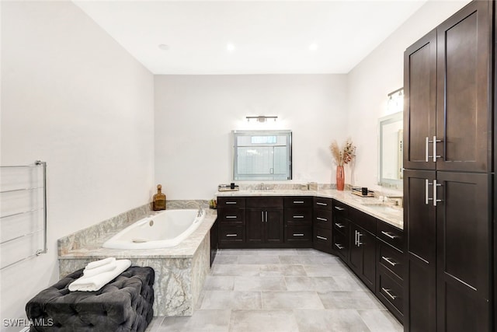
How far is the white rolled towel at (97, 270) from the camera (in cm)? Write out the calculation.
Opposite edges: (83, 274), (116, 264)
Actual size: about 26.7 cm
Size in pixels = sqrt((116 - 83)^2 + (274 - 264)^2) = 34 px
Focal length: about 240 px
Distance = focal length * actual size / size in pixels = 240 * 26.7 / 34 = 188.5 cm
